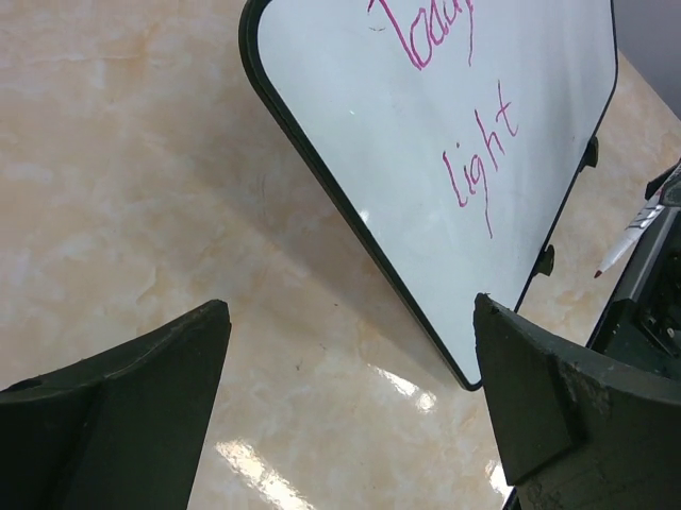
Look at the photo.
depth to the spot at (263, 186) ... 0.323 meters.
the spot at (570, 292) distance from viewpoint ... 0.414 meters.
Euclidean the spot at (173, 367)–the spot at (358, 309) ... 0.228 meters.
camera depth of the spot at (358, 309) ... 0.324 meters.
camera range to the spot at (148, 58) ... 0.318 meters.
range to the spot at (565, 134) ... 0.380 meters.
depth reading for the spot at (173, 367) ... 0.102 meters.
